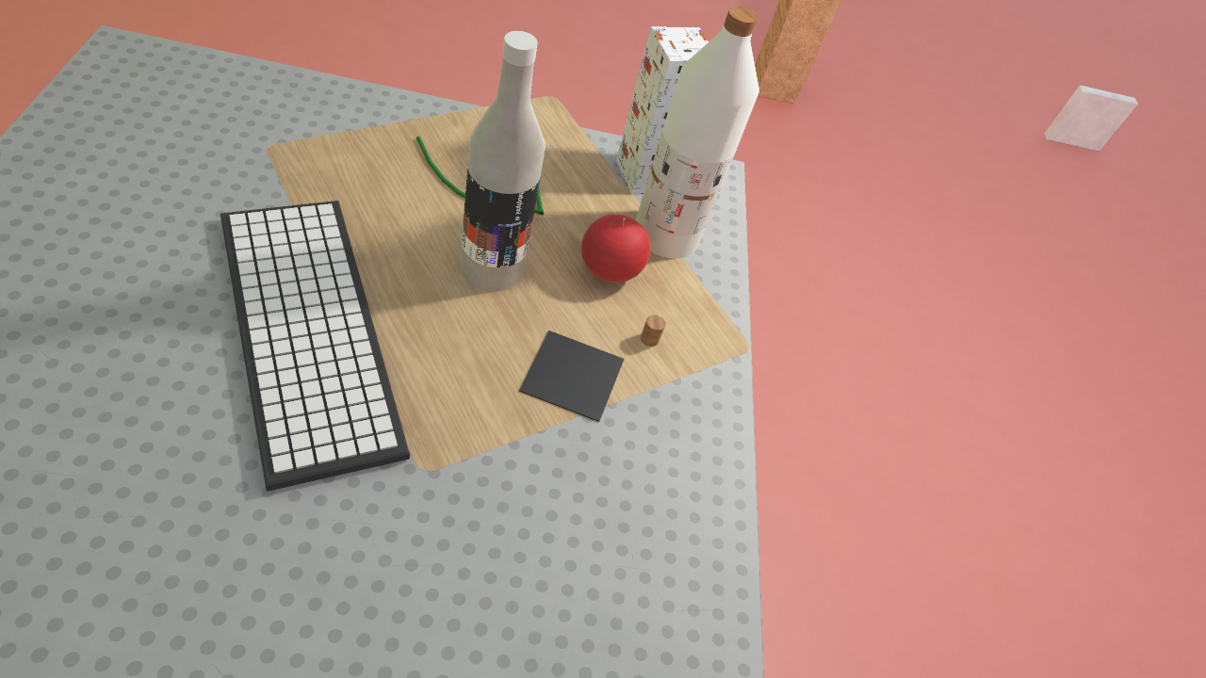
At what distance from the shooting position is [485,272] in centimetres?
93.5

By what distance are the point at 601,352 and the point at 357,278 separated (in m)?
0.282

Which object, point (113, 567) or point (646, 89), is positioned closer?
point (113, 567)

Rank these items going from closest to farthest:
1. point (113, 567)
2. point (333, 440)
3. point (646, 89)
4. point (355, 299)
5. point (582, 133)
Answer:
point (113, 567), point (333, 440), point (355, 299), point (646, 89), point (582, 133)

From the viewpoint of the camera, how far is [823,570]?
67.22 inches

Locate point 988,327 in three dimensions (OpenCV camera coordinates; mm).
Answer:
(1055, -32, 2267)

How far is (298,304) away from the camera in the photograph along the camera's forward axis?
87.3 centimetres

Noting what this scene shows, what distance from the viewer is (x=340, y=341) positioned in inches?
33.62

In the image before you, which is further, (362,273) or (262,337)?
(362,273)

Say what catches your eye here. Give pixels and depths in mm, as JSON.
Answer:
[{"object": "keyboard", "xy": [309, 346], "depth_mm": 843}, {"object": "bottle", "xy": [700, 137], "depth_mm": 906}]

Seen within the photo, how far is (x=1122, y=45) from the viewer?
3545mm

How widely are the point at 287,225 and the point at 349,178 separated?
0.399 feet

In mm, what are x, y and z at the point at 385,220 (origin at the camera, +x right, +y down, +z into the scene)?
(-261, -142, 995)

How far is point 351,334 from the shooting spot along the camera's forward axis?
862mm

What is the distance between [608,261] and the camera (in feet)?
3.120

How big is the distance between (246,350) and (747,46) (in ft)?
1.954

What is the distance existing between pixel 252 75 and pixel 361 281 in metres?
0.397

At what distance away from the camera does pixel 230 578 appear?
27.67 inches
